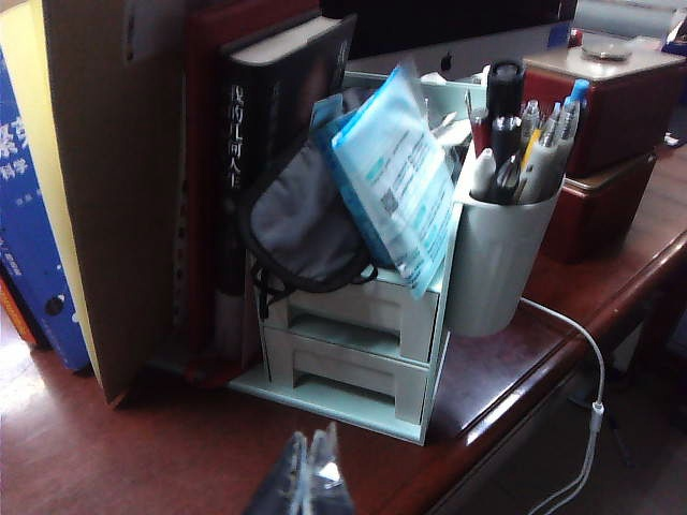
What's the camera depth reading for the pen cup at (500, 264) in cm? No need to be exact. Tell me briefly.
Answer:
Roughly 28 cm.
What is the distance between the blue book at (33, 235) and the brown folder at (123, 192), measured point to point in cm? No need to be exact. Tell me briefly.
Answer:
That's roughly 11 cm.
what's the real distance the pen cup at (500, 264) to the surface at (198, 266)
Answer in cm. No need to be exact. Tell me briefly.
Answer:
Estimated: 20 cm.
